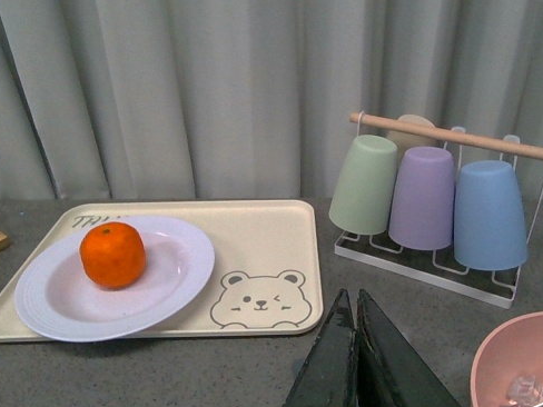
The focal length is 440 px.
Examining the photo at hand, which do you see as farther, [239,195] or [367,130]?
[239,195]

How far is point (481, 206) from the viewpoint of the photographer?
0.46 meters

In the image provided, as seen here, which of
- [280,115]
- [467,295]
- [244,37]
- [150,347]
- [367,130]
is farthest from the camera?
[280,115]

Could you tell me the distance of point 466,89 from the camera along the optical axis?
0.67 meters

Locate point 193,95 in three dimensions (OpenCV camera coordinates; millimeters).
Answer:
(-116, -162, 669)

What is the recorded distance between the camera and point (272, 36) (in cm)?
61.3

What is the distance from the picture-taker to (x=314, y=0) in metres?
0.61

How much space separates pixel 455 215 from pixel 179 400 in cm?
34.7

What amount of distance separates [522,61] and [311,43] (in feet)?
1.03

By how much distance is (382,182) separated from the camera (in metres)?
0.52

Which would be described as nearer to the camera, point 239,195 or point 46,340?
point 46,340

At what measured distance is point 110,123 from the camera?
70.4 cm

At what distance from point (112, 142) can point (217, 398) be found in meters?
0.46

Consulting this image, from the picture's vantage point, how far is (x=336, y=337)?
81 mm

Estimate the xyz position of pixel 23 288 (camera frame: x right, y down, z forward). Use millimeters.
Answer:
(-280, 97, 522)

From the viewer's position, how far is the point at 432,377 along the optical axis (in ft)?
0.23

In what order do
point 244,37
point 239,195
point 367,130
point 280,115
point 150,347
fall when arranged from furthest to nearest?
point 239,195, point 280,115, point 244,37, point 367,130, point 150,347

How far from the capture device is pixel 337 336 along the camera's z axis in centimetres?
8.2

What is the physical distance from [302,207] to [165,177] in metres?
0.23

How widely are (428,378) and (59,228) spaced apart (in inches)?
27.77

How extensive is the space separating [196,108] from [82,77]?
0.17 m

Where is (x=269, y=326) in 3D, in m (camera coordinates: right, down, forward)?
(-0.001, 0.136, 0.494)

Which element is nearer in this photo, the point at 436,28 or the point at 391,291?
the point at 391,291
